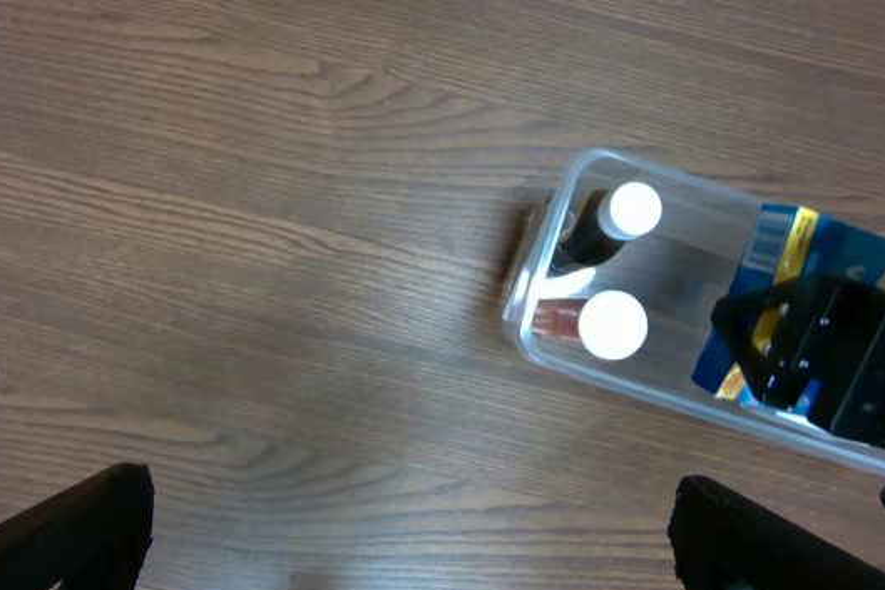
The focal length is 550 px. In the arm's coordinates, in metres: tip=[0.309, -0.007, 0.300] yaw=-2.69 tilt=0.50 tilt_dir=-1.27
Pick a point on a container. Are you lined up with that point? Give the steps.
Container: pixel (670, 268)
Where the gripper would land: (374, 363)
Error right in the image ≈ 0.225 m
Error up in the image ≈ 0.073 m
Image right, in the arm's axes = (cos(yaw), sin(yaw)) = (cos(-2.69), sin(-2.69)) = (-0.900, -0.436)
Image up, in the arm's axes = (-sin(yaw), cos(yaw)) = (0.436, -0.900)
Move = error right × image right + error up × image up = 0.225 × (-0.900, -0.436) + 0.073 × (0.436, -0.900) = (-0.171, -0.164) m
Goal = tip + move = (0.309, -0.007) + (-0.171, -0.164) = (0.138, -0.171) m
Length of the move = √((-0.171)² + (-0.164)²) = 0.237 m
Lined up (within 0.02 m)? 0.237 ≥ 0.02, so no
